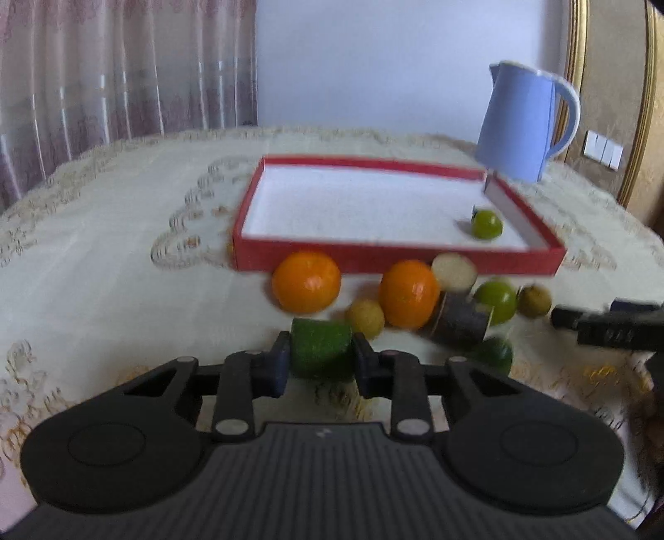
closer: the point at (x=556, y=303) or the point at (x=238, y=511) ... point at (x=238, y=511)
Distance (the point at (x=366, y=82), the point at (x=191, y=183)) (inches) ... 38.3
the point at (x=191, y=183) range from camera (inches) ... 14.9
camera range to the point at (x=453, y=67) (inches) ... 35.8
